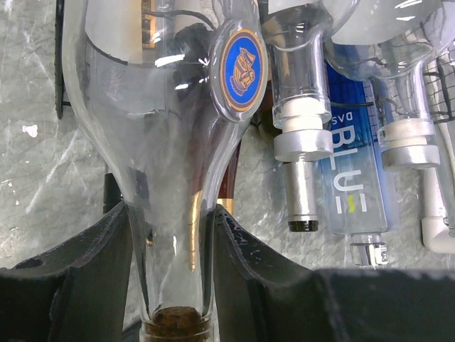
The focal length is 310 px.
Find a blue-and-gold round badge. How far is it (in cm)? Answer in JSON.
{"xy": [243, 80], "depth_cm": 11.2}
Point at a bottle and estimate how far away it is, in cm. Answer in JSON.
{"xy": [362, 213], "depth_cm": 31.2}
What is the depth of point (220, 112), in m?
0.109
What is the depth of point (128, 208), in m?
0.123
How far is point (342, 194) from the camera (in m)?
0.327
